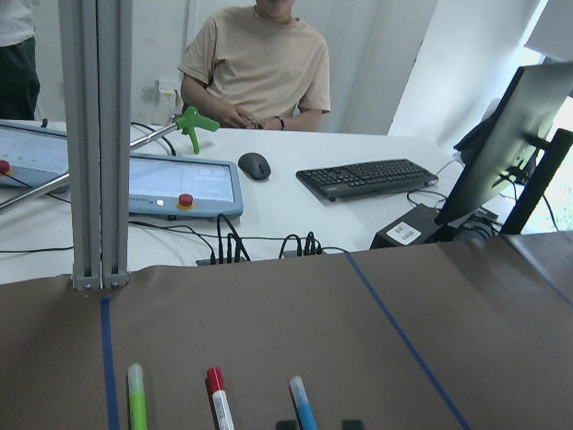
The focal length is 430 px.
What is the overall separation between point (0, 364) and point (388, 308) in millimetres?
517

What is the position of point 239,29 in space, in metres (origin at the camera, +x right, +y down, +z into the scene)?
(-0.173, -0.684, 1.577)

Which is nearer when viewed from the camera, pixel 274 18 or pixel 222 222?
pixel 222 222

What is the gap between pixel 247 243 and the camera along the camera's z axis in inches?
35.19

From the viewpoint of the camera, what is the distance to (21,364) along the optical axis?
0.47 m

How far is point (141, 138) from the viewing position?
99.7 centimetres

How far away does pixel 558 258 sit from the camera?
3.042 ft

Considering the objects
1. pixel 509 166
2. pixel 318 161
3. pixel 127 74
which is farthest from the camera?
pixel 318 161

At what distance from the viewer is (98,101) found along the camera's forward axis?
440 mm

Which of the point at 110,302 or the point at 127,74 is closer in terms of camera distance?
the point at 127,74

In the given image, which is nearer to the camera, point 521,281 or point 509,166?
point 521,281

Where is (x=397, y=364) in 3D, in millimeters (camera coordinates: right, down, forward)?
(151, 205, 584)

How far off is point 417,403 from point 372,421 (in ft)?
0.24

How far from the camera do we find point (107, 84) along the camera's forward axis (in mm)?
435

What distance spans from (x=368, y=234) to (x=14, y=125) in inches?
34.33

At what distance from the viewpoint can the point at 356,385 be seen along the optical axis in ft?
1.78

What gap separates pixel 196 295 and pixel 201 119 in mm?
646

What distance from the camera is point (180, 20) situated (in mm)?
2200

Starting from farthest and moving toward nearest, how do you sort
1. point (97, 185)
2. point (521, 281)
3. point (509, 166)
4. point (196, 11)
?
1. point (196, 11)
2. point (509, 166)
3. point (521, 281)
4. point (97, 185)

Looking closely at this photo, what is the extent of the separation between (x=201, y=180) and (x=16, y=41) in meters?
0.73

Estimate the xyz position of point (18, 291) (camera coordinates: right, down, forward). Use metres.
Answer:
(-0.339, 0.096, 0.543)

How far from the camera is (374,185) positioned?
1.18m

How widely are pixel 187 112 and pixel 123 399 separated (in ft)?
2.58
